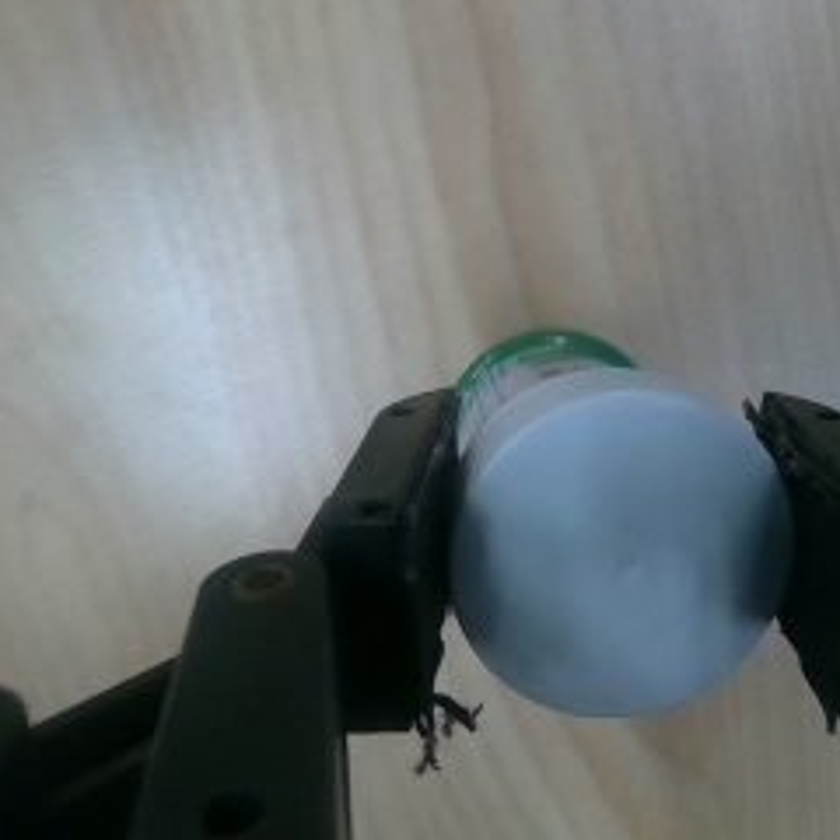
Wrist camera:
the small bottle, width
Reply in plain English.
It's about 1.4 in across.
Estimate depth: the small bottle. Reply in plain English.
I'd estimate 3.2 in.
